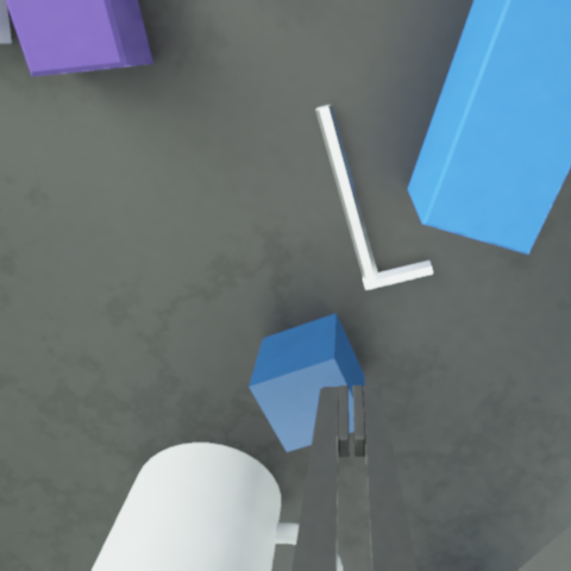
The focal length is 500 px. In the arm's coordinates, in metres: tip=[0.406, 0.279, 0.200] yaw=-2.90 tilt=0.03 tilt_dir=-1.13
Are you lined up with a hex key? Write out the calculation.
Hex key: at (355, 209)
Going straight down, the gripper lands at: (349, 234)
Gap right in the picture ≈ 0.002 m
Gap up in the picture ≈ 0.013 m
Picture right, in the arm's axes = (cos(yaw), sin(yaw)) = (cos(-2.90), sin(-2.90)) = (-0.971, -0.239)
Picture up, in the arm's axes = (-sin(yaw), cos(yaw)) = (0.239, -0.971)
Move = gap right × picture right + gap up × picture up = 0.002 × (-0.971, -0.239) + 0.013 × (0.239, -0.971) = (0.001, -0.013) m
Goal = tip + move = (0.406, 0.279) + (0.001, -0.013) = (0.407, 0.266) m
Length of the move = √(0.001² + (-0.013)²) = 0.013 m
Lined up (within 0.02 m)? 0.013 < 0.02, so yes
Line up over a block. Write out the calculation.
Block: at (302, 375)
Going straight down, the gripper lands at: (349, 234)
Gap right in the picture ≈ -0.020 m
Gap up in the picture ≈ -0.048 m
Picture right, in the arm's axes = (cos(yaw), sin(yaw)) = (cos(-2.90), sin(-2.90)) = (-0.971, -0.239)
Picture up, in the arm's axes = (-sin(yaw), cos(yaw)) = (0.239, -0.971)
Move = gap right × picture right + gap up × picture up = -0.020 × (-0.971, -0.239) + (-0.048) × (0.239, -0.971) = (0.008, 0.051) m
Goal = tip + move = (0.406, 0.279) + (0.008, 0.051) = (0.414, 0.330) m
Length of the move = √(0.008² + 0.051²) = 0.052 m
Lined up before the move (within 0.02 m)? 0.052 ≥ 0.02, so no
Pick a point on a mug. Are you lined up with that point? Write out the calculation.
Mug: at (199, 515)
Going straight down, the gripper lands at: (349, 234)
Gap right in the picture ≈ -0.071 m
Gap up in the picture ≈ -0.118 m
Picture right, in the arm's axes = (cos(yaw), sin(yaw)) = (cos(-2.90), sin(-2.90)) = (-0.971, -0.239)
Picture up, in the arm's axes = (-sin(yaw), cos(yaw)) = (0.239, -0.971)
Move = gap right × picture right + gap up × picture up = -0.071 × (-0.971, -0.239) + (-0.118) × (0.239, -0.971) = (0.041, 0.132) m
Goal = tip + move = (0.406, 0.279) + (0.041, 0.132) = (0.447, 0.411) m
Length of the move = √(0.041² + 0.132²) = 0.138 m
Lined up (within 0.02 m)? 0.138 ≥ 0.02, so no
